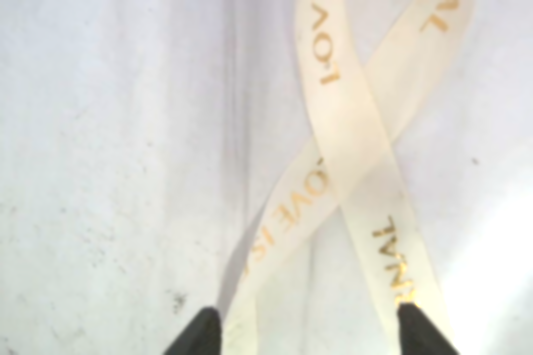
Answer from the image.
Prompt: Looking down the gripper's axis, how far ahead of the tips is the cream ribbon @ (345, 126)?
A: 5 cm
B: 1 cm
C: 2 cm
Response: A

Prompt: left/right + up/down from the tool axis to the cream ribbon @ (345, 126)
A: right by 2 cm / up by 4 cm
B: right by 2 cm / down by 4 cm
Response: A

